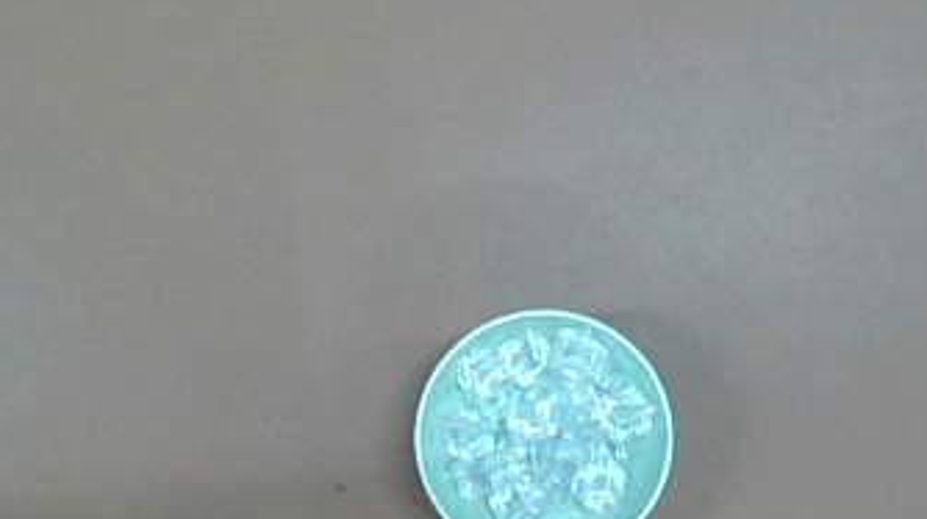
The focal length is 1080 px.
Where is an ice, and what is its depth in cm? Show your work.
Position in the image: (539, 437)
Opposite edges: (445, 447), (649, 402)
Size in the image = sqrt((649 - 445)^2 + (447 - 402)^2) = 209 px
Real size ≈ 11.1 cm
Distance from the camera = focal length * real size / size in the image = 1080 * 11.1 / 209 = 57.4 cm
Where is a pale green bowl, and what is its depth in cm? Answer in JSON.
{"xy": [437, 478], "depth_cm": 57.3}
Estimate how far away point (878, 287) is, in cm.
59.4
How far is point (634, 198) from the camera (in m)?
0.591
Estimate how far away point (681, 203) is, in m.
0.591
